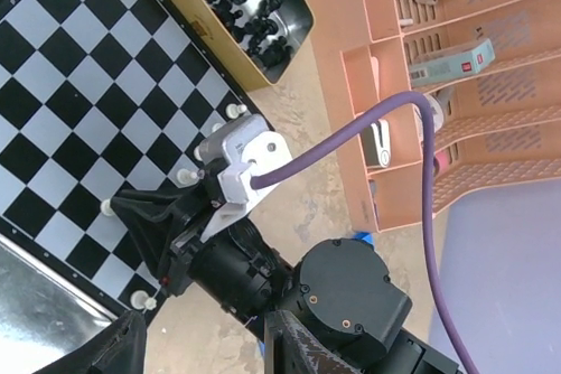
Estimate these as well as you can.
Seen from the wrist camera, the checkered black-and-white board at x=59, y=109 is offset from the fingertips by 14.4 centimeters left.
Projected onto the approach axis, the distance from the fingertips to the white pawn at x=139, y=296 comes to 19.2 centimeters.
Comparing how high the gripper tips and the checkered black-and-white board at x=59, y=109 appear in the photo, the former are lower.
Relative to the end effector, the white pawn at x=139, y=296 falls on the left.
